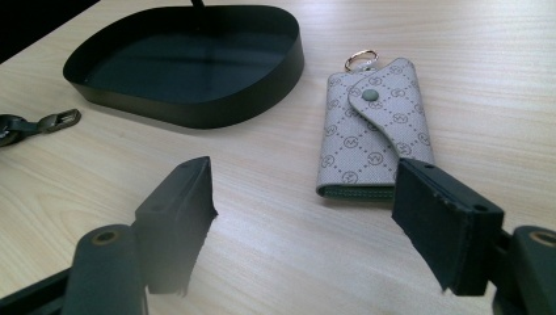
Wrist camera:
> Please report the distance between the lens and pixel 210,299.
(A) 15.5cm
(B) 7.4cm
A
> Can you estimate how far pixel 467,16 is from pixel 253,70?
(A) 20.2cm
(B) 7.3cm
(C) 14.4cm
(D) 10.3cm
A
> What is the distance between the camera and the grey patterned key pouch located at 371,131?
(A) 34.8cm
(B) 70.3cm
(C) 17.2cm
C
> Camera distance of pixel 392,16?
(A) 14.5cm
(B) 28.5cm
B
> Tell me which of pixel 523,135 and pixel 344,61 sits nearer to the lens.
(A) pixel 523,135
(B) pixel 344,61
A
